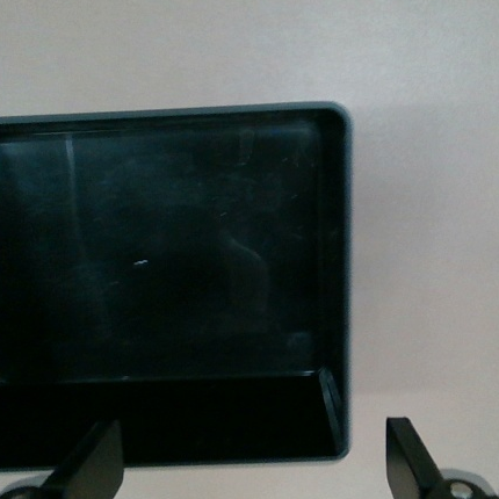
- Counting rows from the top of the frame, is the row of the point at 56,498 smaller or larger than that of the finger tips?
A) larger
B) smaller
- A
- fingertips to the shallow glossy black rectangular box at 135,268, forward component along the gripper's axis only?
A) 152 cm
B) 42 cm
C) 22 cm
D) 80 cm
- C
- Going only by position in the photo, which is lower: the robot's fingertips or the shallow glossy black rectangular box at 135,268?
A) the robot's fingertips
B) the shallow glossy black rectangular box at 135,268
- A
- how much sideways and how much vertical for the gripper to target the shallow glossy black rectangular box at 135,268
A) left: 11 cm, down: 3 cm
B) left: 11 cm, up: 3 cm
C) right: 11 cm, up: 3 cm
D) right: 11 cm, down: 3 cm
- B
